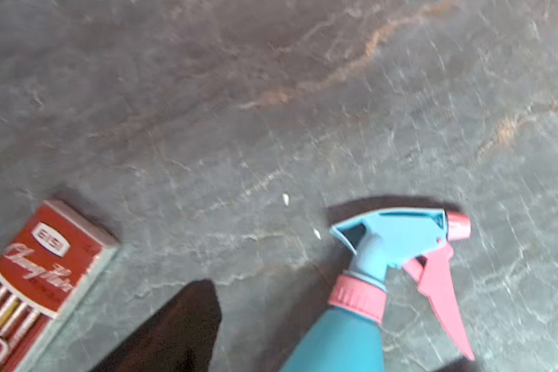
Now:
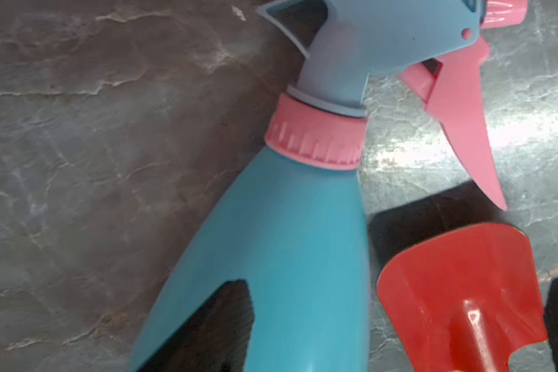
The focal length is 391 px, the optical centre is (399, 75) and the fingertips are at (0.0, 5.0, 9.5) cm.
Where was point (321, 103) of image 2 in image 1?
[363, 277]
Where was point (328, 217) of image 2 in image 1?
[364, 347]
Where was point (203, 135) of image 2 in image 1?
[282, 316]
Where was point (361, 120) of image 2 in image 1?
[383, 292]
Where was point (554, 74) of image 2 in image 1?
[499, 273]
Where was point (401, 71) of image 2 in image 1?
[405, 263]
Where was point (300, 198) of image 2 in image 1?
[349, 332]
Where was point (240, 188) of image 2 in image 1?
[307, 340]
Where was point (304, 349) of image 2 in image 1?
out of view
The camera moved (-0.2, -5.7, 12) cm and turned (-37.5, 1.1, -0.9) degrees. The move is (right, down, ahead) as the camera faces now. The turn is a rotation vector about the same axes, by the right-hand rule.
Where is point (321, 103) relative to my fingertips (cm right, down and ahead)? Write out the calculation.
Match in image 1: (363, 277)
Lens distortion: small, but non-square pixels can throw off triangulation
Depth by eye ≈ 11.7 cm
Right of the camera = (x - centre x) · depth / focal length = (321 - 399) · 11.7 / 391 = -2.3 cm
Down from the camera = (y - centre y) · depth / focal length = (103 - 75) · 11.7 / 391 = 0.8 cm
Offset = (right, down, depth) - fingertips = (-2.3, 0.8, 11.7) - (0.0, 5.0, 9.5) = (-2.3, -4.2, 2.2) cm
Would closing now pinch that exact spot? no
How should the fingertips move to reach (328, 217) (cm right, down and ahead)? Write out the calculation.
Match in image 1: (364, 347)
Lens distortion: small, but non-square pixels can throw off triangulation
Depth by eye ≈ 11.6 cm
Right of the camera ≈ -2.1 cm
Down from the camera ≈ 3.9 cm
Offset = (right, down, depth) - fingertips = (-2.1, 3.9, 11.6) - (0.0, 5.0, 9.5) = (-2.1, -1.1, 2.1) cm
Would closing now pinch that exact spot? no
